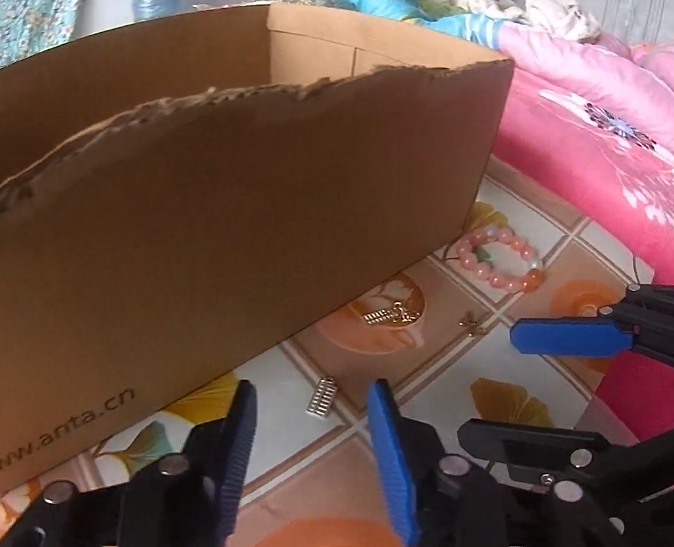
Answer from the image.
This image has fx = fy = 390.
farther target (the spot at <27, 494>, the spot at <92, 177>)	The spot at <27, 494>
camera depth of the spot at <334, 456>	133 mm
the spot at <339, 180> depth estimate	127 mm
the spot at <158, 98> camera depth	257 mm
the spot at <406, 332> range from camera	180 mm
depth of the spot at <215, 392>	146 mm
